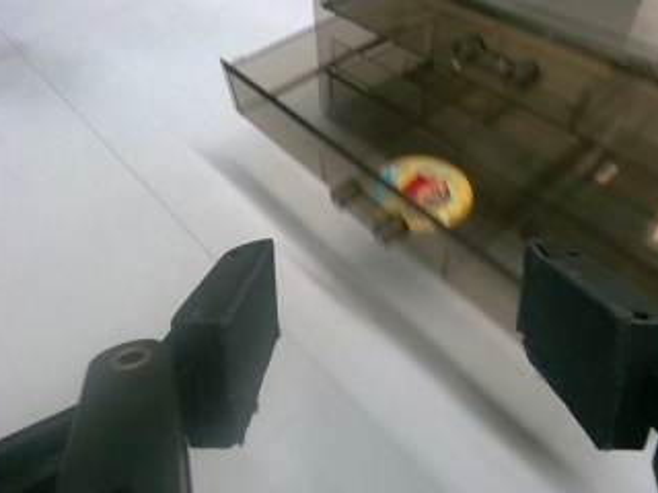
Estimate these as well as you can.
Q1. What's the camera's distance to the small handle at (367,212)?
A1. 17.3 centimetres

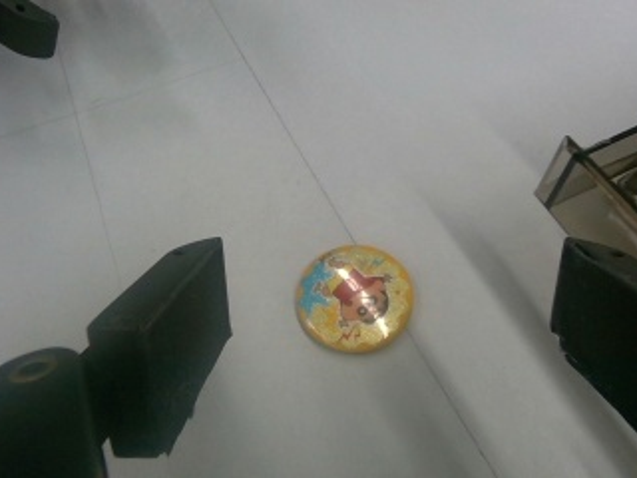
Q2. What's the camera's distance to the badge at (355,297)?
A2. 16.0 centimetres

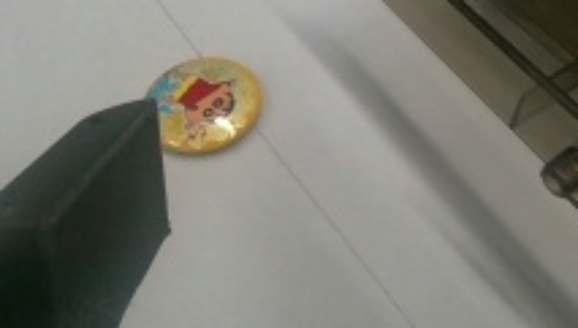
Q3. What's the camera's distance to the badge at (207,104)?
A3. 21.6 centimetres

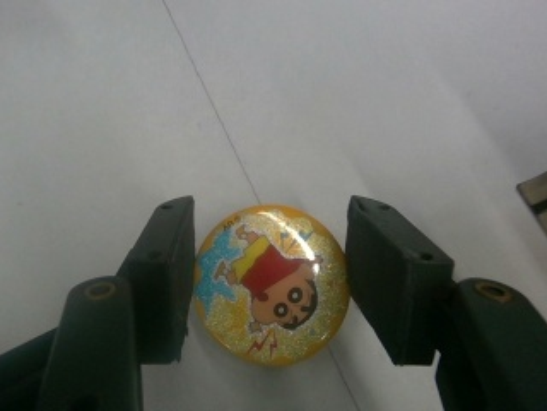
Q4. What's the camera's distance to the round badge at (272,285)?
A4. 8.4 centimetres

